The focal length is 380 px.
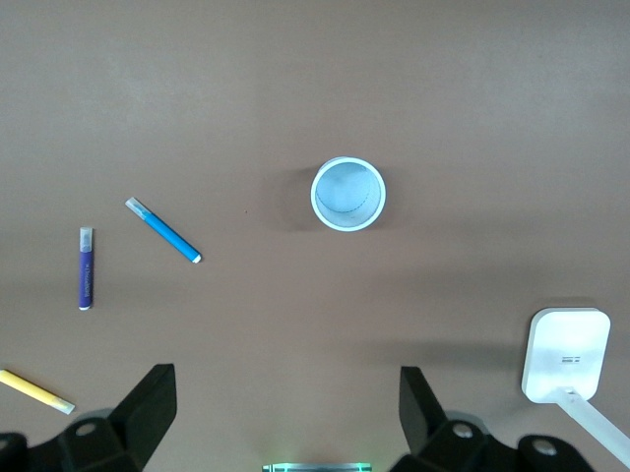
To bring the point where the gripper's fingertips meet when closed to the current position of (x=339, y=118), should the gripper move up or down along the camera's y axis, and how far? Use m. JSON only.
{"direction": "up", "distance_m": 0.226}

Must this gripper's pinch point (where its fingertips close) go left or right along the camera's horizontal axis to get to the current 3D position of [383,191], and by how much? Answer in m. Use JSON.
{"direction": "right", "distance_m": 0.091}

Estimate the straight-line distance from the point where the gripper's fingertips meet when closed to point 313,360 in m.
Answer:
0.484

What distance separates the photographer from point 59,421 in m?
0.653

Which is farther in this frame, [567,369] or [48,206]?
[567,369]

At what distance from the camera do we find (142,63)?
1.675 feet

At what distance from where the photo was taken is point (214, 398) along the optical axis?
0.643 meters

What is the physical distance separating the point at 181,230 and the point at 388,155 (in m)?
0.323

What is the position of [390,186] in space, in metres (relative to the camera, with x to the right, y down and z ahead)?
(0.106, -0.075, 0.555)

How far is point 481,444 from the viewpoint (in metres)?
0.100

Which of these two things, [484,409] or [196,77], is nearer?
[196,77]

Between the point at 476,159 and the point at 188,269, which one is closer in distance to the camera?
the point at 476,159

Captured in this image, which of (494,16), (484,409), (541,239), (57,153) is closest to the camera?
(494,16)

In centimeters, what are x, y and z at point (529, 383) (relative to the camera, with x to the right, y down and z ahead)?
(34.8, 24.1, 62.1)

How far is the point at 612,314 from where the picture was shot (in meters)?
0.609

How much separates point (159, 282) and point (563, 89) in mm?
651

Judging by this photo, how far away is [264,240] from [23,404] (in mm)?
511

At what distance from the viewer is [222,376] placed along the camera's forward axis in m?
0.632

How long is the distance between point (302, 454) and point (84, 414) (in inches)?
15.17

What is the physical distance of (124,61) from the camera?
20.06 inches

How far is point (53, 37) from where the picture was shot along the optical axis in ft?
1.646

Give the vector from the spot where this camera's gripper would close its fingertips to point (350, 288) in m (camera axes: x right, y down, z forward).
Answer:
(0.063, 0.020, 0.431)

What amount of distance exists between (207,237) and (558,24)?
1.864 ft

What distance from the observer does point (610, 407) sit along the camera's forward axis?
653 millimetres

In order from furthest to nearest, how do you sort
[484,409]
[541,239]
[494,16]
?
[484,409] > [541,239] > [494,16]

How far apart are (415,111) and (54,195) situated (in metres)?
0.536

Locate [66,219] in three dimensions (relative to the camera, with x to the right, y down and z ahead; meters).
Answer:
(-0.375, -0.027, 0.564)
